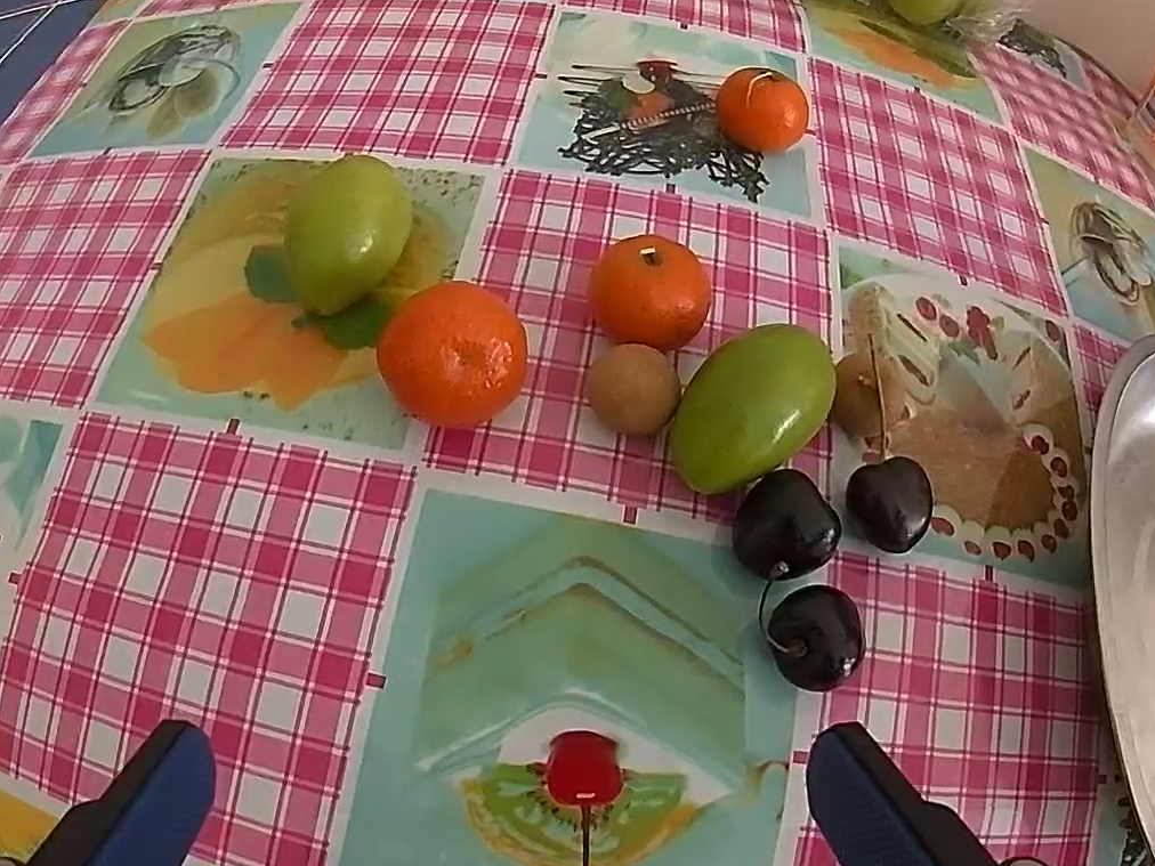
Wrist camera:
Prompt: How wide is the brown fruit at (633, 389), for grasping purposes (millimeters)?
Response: 25 mm

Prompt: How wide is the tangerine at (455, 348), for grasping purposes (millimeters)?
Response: 38 mm

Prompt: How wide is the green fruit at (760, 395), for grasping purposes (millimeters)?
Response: 34 mm

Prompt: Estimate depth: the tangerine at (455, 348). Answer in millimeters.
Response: 173 mm

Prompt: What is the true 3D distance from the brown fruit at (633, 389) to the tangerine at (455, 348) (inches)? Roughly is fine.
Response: 2 in

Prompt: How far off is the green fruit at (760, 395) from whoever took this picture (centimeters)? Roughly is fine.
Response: 17 cm

